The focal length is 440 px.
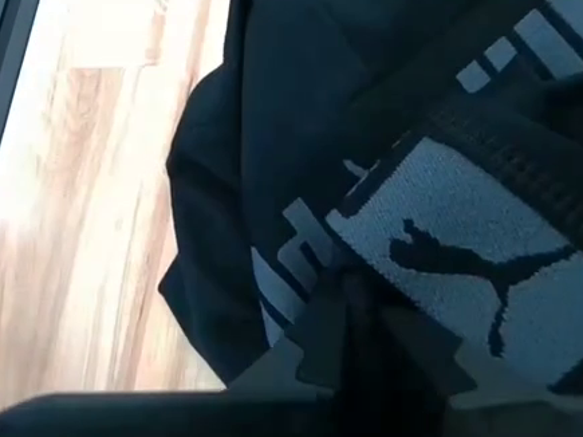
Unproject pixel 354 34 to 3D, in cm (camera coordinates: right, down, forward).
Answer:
(1.7, -4.9, 11.6)

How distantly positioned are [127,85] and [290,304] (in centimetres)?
10.7

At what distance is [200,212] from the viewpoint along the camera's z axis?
0.13m

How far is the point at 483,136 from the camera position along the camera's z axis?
0.08 meters

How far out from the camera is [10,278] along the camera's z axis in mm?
142

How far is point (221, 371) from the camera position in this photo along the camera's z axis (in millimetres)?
119

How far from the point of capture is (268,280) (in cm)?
11.2

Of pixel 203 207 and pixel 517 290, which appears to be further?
pixel 203 207

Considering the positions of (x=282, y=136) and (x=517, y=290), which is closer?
(x=517, y=290)

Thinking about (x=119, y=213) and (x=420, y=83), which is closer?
(x=420, y=83)

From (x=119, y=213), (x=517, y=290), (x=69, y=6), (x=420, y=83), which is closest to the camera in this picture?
(x=517, y=290)

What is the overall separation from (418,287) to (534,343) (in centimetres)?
2.3

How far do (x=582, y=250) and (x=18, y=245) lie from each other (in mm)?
158

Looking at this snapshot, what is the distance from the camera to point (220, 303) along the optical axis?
12.3 centimetres

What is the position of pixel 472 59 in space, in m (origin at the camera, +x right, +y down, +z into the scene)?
(0.045, -0.040, 0.106)

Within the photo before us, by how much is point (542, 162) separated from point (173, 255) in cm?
10.5

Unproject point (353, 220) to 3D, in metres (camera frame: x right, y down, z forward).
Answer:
(0.013, 0.000, 0.090)

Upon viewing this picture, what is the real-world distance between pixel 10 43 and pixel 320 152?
0.14 metres

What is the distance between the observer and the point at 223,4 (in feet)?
0.57

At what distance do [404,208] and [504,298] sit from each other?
25 millimetres

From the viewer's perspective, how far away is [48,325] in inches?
5.31

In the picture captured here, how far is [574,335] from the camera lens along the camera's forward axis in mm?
75

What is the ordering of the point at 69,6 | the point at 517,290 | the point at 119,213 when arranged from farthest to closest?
the point at 69,6 > the point at 119,213 > the point at 517,290
